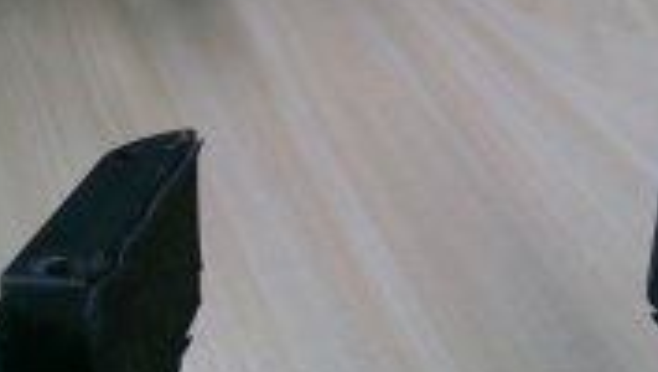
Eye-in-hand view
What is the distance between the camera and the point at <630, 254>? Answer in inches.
9.1 in.
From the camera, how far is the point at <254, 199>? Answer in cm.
27.7 cm.
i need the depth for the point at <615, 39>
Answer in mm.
268 mm.
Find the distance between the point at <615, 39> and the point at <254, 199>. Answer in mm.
133 mm.
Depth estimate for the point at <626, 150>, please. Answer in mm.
247 mm.
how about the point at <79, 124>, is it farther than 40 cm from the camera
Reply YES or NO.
NO.
